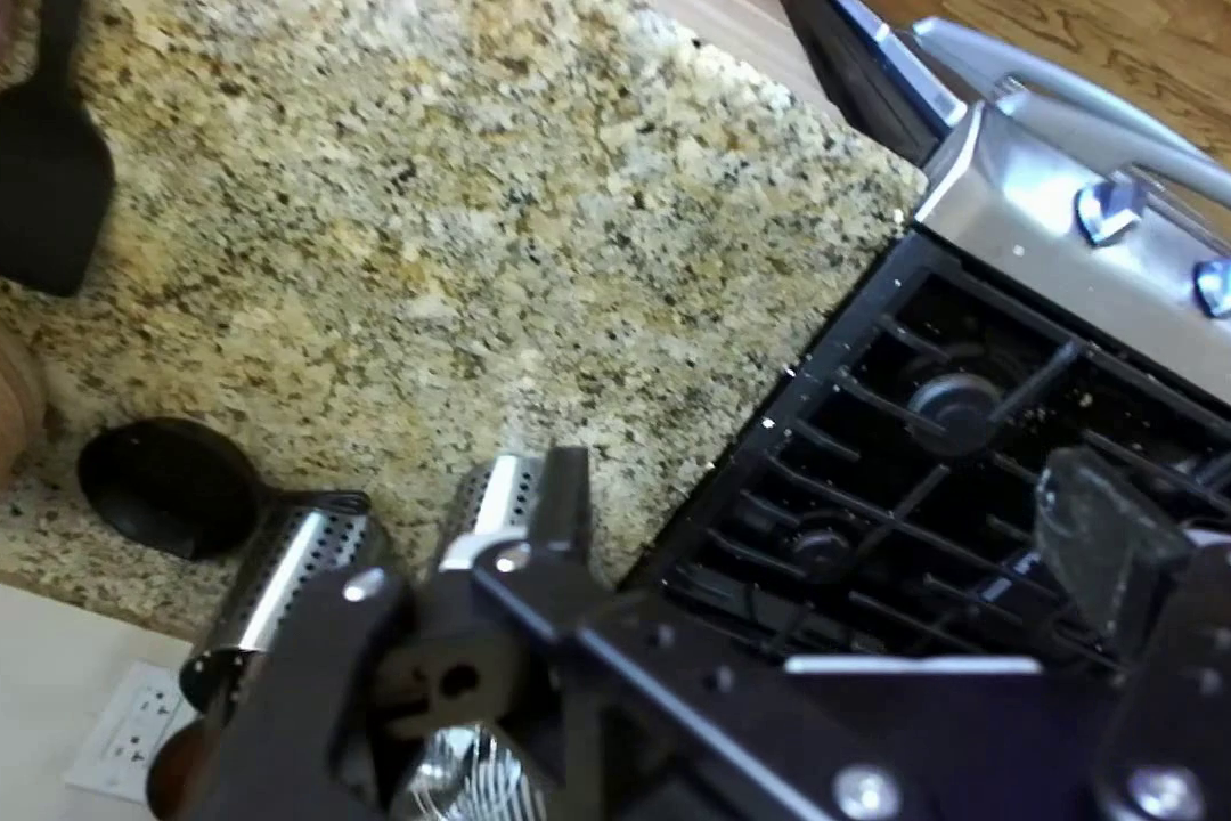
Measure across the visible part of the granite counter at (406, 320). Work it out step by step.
Physical size ≈ 66.4 cm
Edge pixels: (3, 320), (824, 320)
Size in pixels = 824 - 3 = 821 px
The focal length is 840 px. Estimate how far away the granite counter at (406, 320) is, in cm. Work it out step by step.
Depth = focal length · physical size / size in pixels = 840 · 66.4 / 821 = 67.9 cm
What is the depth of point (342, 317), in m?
0.68
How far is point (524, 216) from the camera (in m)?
0.63
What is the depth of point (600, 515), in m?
0.80
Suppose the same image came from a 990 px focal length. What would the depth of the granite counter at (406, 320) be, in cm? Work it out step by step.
Depth = focal length · physical size / size in pixels = 990 · 66.4 / 821 = 80.1 cm
